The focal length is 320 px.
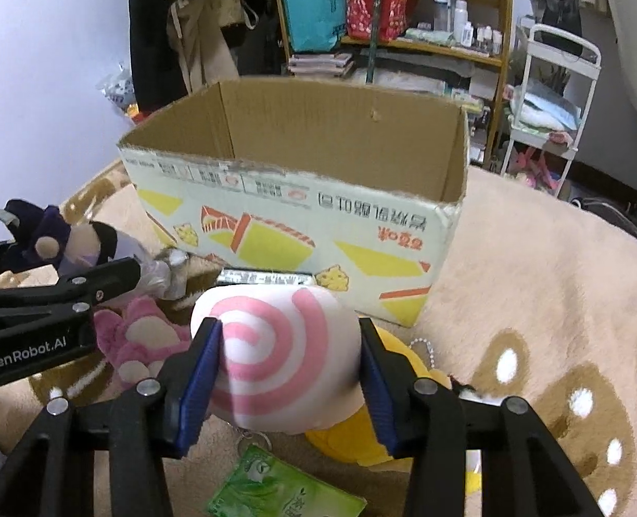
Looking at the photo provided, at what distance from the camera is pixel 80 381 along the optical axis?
0.663ft

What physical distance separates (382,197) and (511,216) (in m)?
0.228

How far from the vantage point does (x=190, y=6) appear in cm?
70.6

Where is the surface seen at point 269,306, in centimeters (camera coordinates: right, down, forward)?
(-1.6, 1.6, 10.3)

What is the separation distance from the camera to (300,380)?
0.090 m

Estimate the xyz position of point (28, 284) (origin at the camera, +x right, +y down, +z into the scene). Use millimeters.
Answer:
(-348, 38, 270)

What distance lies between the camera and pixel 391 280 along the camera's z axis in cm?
19.1

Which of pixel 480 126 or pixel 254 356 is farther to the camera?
pixel 480 126

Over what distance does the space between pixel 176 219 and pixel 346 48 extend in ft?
2.906

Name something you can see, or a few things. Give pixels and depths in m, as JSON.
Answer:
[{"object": "rounded pink-swirl white plush", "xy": [282, 356], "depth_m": 0.093}]

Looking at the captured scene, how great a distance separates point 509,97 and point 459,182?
2.556 ft

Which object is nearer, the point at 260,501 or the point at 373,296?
the point at 260,501

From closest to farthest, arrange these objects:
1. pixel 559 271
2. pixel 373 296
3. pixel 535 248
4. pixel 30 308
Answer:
pixel 30 308
pixel 373 296
pixel 559 271
pixel 535 248

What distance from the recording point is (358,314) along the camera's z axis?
233 mm

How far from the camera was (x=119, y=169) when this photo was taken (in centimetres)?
40.0

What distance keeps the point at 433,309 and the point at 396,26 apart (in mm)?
852

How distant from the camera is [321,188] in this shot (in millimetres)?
159

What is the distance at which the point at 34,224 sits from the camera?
0.414 feet
